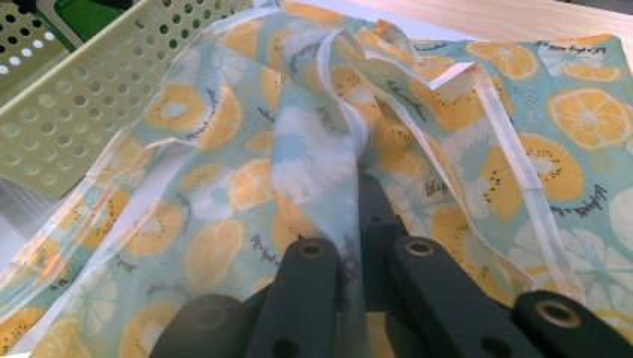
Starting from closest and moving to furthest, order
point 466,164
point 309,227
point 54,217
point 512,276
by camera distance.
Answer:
point 309,227, point 512,276, point 466,164, point 54,217

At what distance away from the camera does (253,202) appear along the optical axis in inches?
8.75

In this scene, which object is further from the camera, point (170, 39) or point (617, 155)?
point (170, 39)

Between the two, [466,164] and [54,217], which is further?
[54,217]

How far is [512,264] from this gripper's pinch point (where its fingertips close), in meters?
0.114

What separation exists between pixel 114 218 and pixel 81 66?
0.376 ft

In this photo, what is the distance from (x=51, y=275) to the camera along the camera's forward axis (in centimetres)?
21.9

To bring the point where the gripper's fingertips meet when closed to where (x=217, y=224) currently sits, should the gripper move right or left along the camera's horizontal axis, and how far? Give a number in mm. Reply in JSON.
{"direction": "left", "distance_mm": 76}

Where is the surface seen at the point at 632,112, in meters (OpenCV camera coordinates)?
(0.206, -0.043, 0.211)

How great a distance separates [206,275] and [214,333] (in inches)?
6.39

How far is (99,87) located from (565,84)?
0.350 m

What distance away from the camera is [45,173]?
0.249m

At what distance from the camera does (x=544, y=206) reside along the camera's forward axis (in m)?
0.177

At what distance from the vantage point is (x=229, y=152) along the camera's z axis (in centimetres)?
24.9

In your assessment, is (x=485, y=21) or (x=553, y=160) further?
(x=485, y=21)

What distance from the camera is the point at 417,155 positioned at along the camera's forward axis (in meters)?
0.201

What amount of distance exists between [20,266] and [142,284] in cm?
10.8

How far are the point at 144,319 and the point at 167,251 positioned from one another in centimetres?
4.8

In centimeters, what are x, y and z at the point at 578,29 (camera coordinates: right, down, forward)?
(23.4, -13.4, 28.8)

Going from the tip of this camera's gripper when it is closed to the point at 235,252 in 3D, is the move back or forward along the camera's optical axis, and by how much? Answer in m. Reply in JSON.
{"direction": "forward", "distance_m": 0.091}

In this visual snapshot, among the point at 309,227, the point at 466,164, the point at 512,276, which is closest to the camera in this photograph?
the point at 309,227

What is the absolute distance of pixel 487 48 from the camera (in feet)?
0.835

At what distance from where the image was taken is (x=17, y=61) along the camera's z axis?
36.4cm

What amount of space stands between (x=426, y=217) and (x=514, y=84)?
0.132 metres

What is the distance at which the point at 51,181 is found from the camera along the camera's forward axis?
256mm

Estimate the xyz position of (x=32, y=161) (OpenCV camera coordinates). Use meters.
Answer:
(-0.210, -0.012, 0.238)

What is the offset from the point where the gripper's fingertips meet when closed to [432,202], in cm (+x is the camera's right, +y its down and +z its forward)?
(6.1, 0.8, 8.2)
